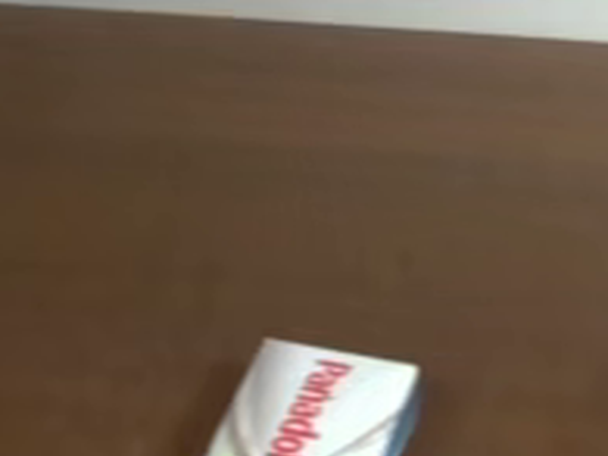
(1) Does the gap between the lens and the point at (x=360, y=167) exceed 100 cm? Yes or no?
Solution: No.
(2) Does the gap between the lens and the point at (x=260, y=366) exceed 70 cm? Yes or no?
Solution: No.
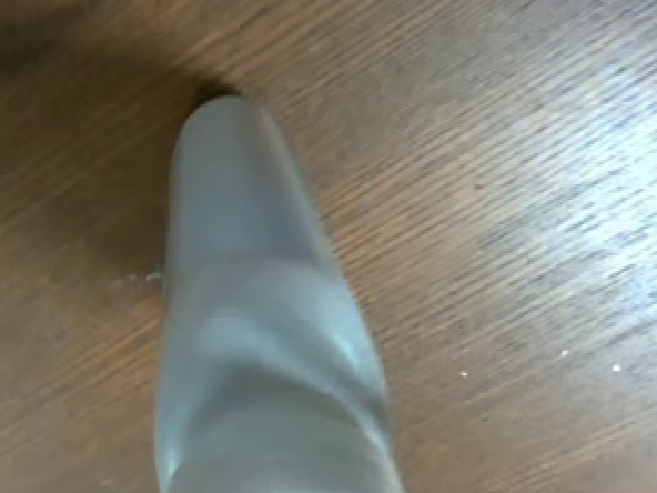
(3) Does the gap between the lens and the point at (x=18, y=360) exceed 40 cm? Yes or no?
Solution: No.
(4) Does the gap between the lens and the point at (x=374, y=329) exceed 10 cm? Yes or no?
Solution: Yes.
